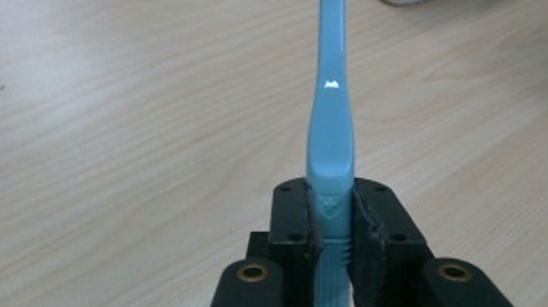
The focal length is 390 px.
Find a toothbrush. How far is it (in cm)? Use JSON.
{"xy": [331, 126], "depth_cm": 8.8}
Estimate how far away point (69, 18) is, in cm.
28.3
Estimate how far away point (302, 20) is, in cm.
31.3
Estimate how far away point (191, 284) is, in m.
0.187
